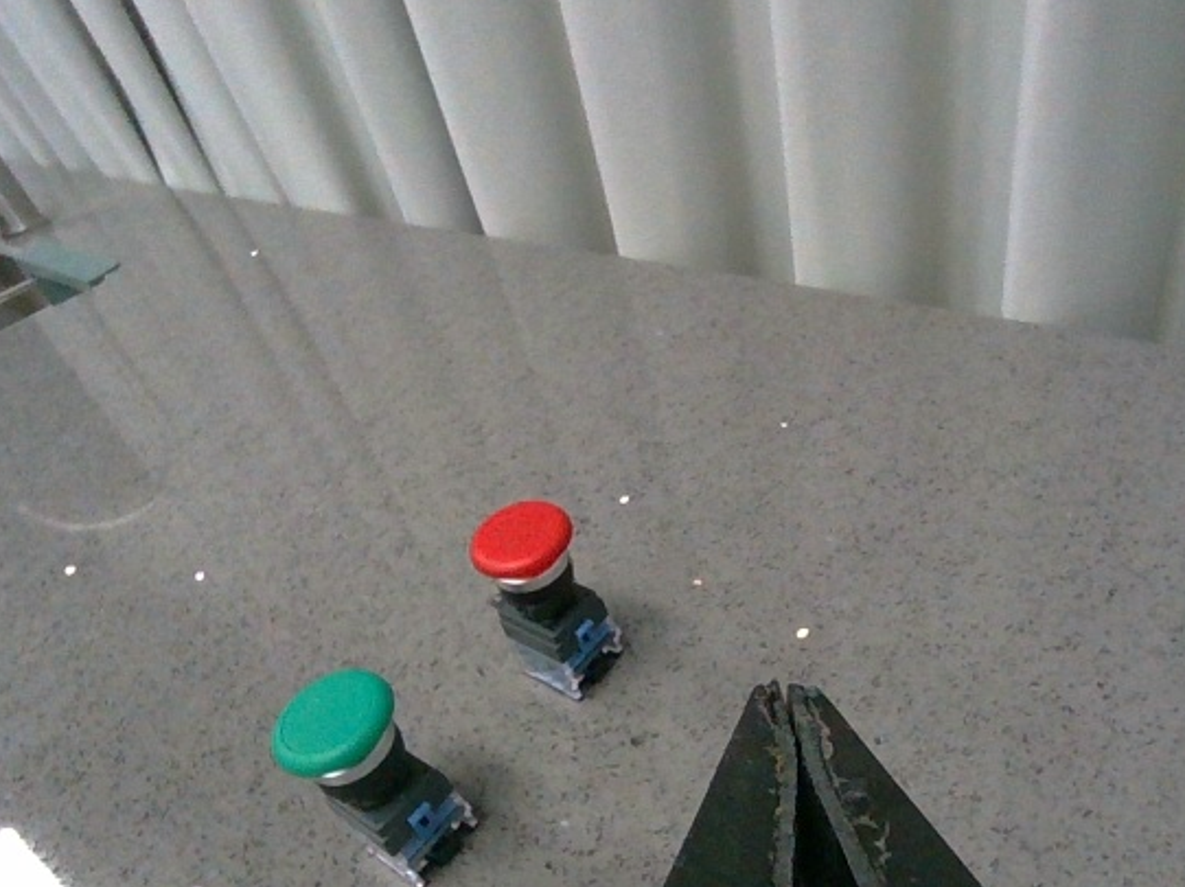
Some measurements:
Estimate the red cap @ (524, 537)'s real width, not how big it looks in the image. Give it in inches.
roughly 1.4 in
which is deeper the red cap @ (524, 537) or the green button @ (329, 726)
The red cap.
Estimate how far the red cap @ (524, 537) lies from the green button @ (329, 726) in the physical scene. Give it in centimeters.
Somewhere around 9.1 cm.
